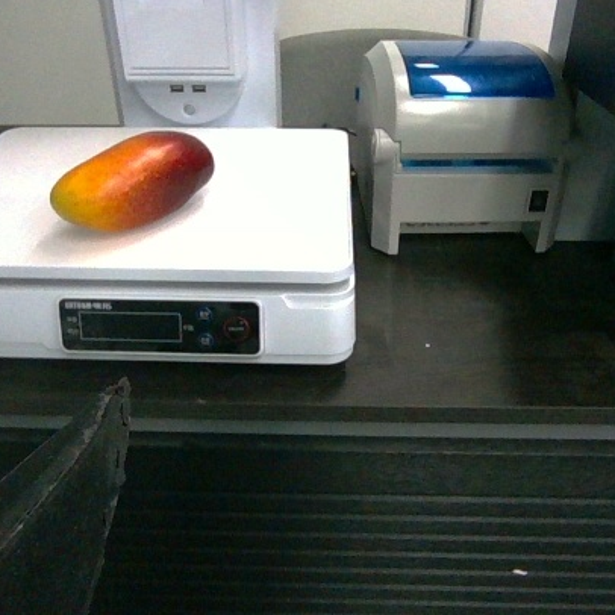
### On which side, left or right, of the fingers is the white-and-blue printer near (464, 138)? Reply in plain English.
To grasp the white-and-blue printer near (464, 138), the jaws have to slide right.

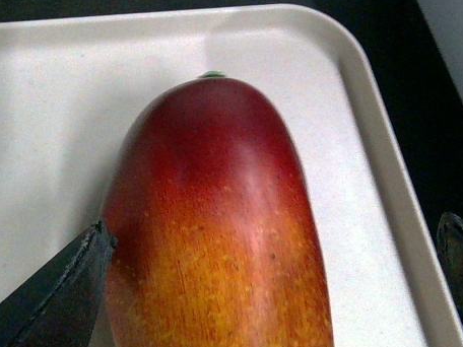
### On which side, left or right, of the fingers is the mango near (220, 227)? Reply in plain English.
To grasp the mango near (220, 227), the jaws have to slide left.

